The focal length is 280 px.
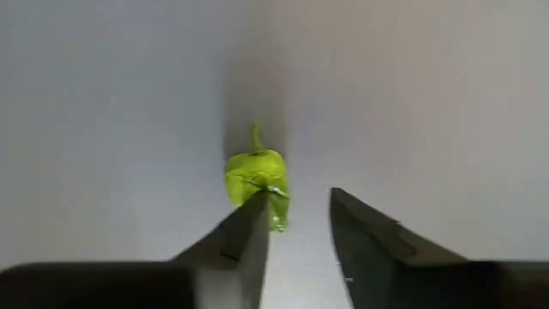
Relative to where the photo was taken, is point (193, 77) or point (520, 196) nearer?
point (193, 77)

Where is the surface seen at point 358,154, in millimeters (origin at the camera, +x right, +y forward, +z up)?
(42, 142, 1)

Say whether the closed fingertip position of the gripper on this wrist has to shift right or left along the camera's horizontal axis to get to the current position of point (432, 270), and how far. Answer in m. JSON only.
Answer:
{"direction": "right", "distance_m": 0.018}

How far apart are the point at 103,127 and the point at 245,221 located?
0.334 feet

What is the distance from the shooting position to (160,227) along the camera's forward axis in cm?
15.9

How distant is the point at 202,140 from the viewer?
138mm

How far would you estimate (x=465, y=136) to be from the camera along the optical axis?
0.139 metres

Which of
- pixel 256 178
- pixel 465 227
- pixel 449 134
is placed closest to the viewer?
pixel 256 178

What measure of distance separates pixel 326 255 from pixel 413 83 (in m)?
0.107

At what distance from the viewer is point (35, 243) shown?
16.4 cm

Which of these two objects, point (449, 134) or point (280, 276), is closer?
point (449, 134)

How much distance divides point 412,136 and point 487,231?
0.269 ft

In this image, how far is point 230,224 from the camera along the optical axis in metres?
0.073

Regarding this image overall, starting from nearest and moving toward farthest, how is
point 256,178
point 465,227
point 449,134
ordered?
point 256,178
point 449,134
point 465,227

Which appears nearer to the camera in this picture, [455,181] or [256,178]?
[256,178]

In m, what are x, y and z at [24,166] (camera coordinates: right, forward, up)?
(-0.131, 0.144, -0.006)

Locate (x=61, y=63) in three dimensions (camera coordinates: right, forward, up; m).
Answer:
(-0.095, 0.123, 0.041)

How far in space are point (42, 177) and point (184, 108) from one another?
88 millimetres

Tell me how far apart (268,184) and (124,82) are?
0.264ft

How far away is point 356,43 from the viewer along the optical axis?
0.121 m

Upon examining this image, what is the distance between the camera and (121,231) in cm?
16.1

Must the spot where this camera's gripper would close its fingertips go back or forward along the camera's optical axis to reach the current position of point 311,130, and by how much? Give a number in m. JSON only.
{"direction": "forward", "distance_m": 0.027}

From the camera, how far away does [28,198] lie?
0.152m

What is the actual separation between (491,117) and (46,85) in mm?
211

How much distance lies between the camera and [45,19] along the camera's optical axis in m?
0.116

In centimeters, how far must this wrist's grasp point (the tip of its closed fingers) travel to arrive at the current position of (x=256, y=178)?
2.2

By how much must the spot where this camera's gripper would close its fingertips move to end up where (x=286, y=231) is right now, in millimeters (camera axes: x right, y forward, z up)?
(-4, 52, -25)
